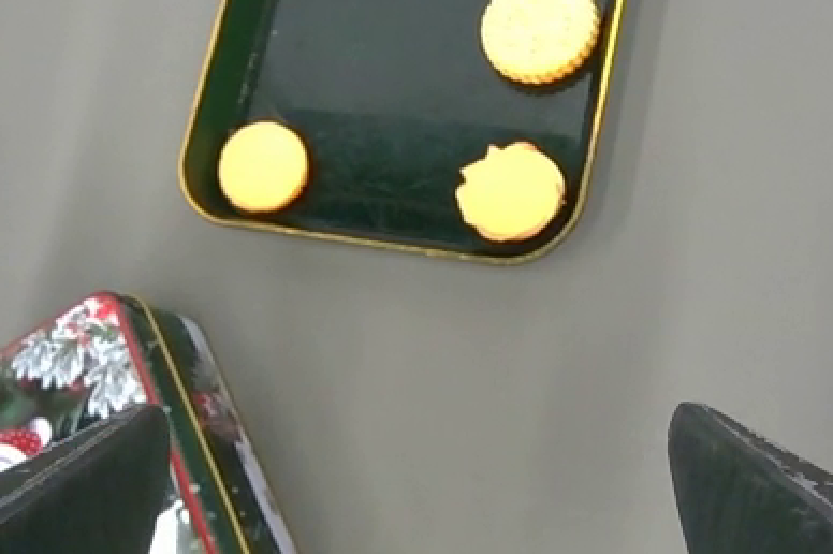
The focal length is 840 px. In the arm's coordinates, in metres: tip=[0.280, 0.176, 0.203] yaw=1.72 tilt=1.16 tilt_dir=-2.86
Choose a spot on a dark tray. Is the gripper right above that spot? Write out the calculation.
Dark tray: at (344, 41)
Where the gripper would land: (561, 483)
Gap right in the picture ≈ -0.091 m
Gap up in the picture ≈ 0.202 m
Picture right, in the arm's axes = (cos(yaw), sin(yaw)) = (cos(1.72), sin(1.72)) = (-0.149, 0.989)
Picture up, in the arm's axes = (-sin(yaw), cos(yaw)) = (-0.989, -0.149)
Move = gap right * picture right + gap up * picture up = -0.091 * (-0.149, 0.989) + 0.202 * (-0.989, -0.149) = (-0.186, -0.120) m
Target = tip + move = (0.280, 0.176) + (-0.186, -0.120) = (0.094, 0.056) m
Distance to move = sqrt((-0.186)^2 + (-0.120)^2) = 0.221 m
Lined up (within 0.02 m)? 0.221 >= 0.02, so no
